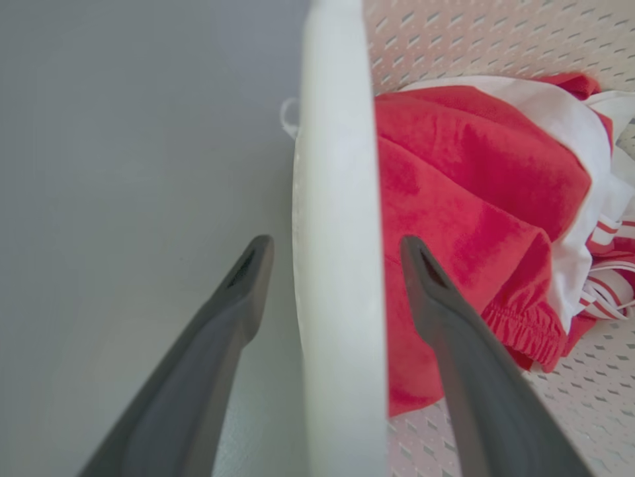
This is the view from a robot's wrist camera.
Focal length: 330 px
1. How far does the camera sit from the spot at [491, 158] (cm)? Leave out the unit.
15.0
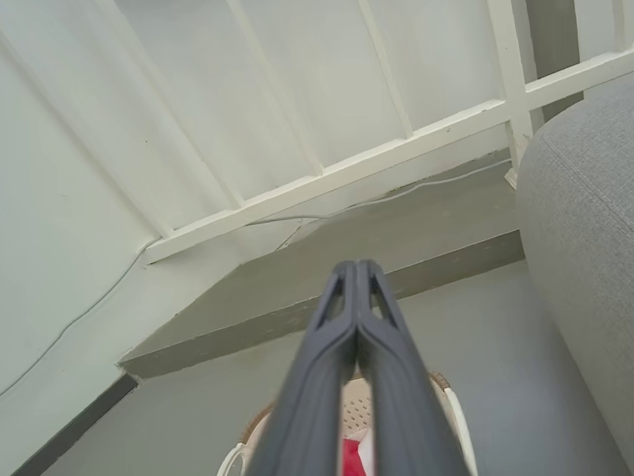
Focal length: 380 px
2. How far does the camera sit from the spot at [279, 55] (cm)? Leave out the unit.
85.4
